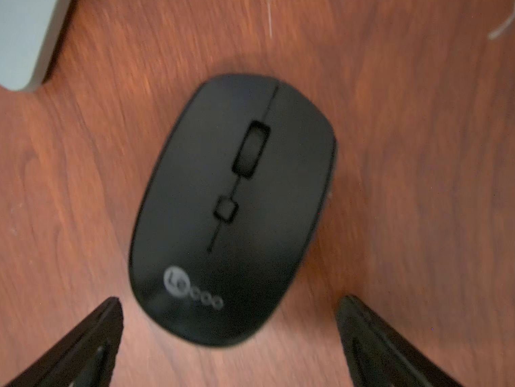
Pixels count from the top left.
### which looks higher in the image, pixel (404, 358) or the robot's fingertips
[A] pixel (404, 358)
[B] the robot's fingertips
[B] the robot's fingertips

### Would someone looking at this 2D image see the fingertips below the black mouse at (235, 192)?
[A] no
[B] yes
[B] yes

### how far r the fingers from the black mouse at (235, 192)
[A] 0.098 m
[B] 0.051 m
[B] 0.051 m

